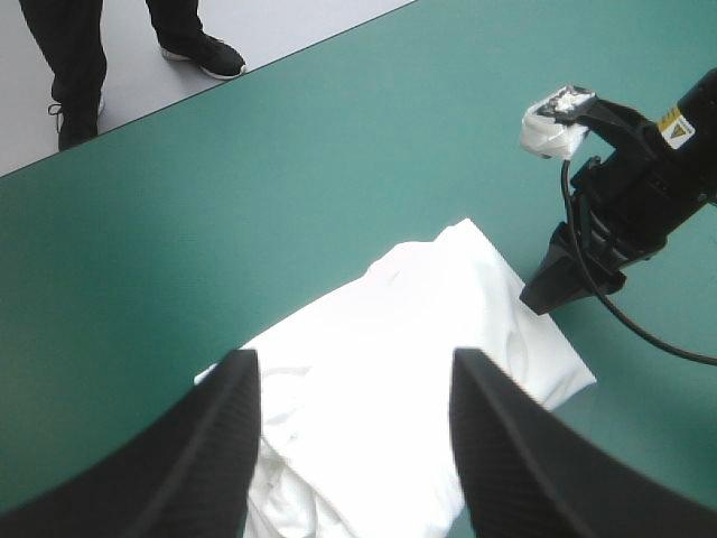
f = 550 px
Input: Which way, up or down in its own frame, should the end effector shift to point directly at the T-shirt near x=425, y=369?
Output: down
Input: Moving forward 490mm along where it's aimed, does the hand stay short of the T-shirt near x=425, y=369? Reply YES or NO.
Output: NO
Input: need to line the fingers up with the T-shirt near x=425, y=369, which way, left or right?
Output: right
